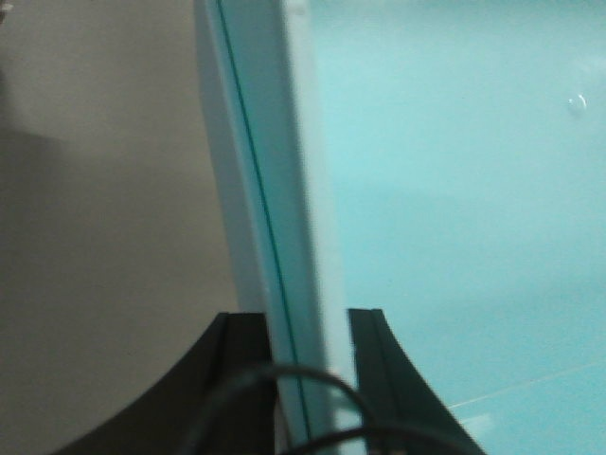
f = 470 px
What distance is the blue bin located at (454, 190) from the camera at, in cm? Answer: 20.4
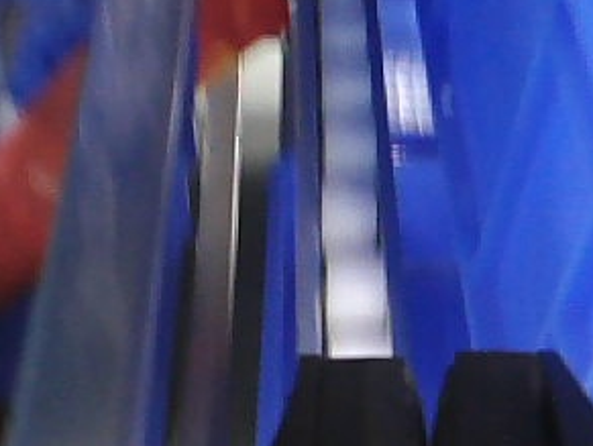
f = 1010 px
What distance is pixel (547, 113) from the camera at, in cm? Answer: 30.3
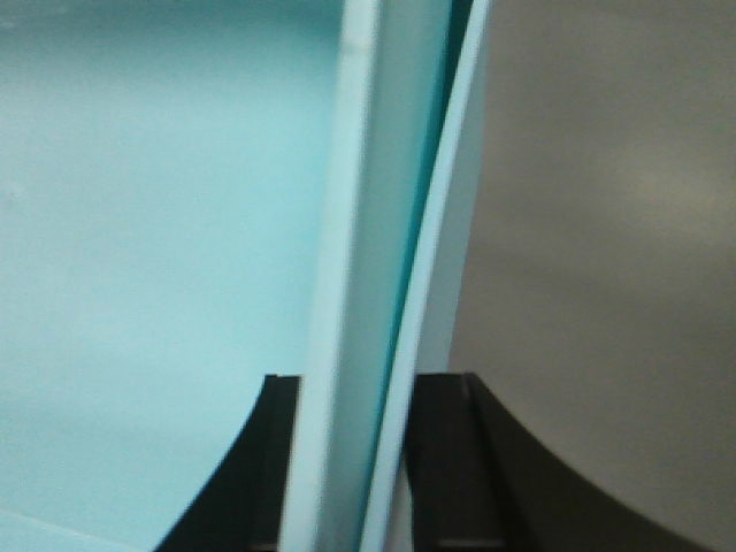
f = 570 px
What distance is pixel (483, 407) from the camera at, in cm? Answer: 10.0
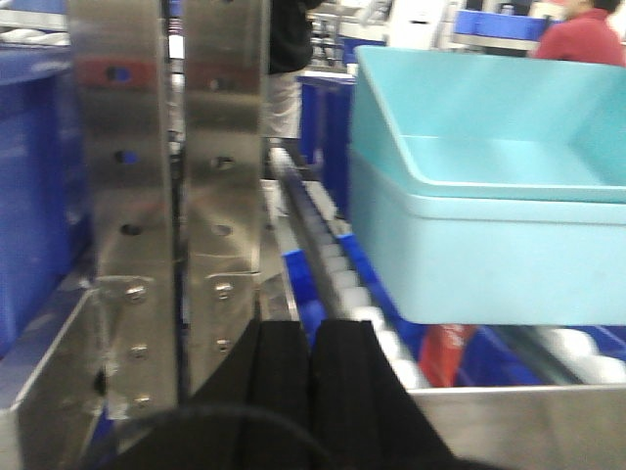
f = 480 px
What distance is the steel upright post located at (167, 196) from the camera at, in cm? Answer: 30.1
